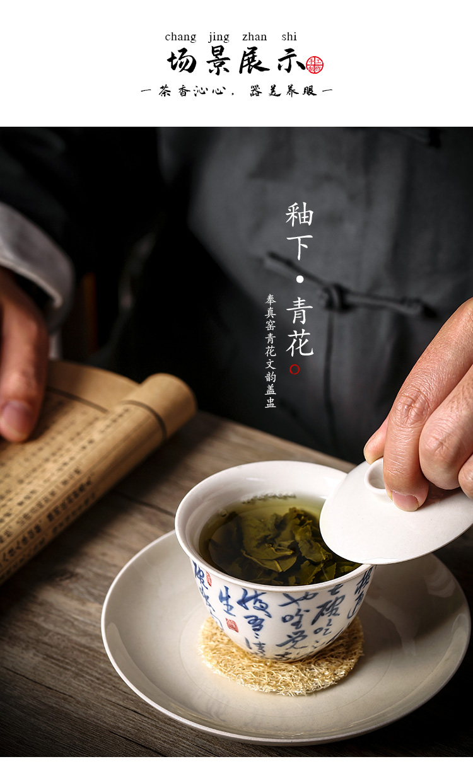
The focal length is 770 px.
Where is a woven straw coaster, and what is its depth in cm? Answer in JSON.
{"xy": [281, 670], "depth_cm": 38.4}
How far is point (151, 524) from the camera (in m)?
0.505
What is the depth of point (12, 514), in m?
0.470
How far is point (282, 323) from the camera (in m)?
0.504
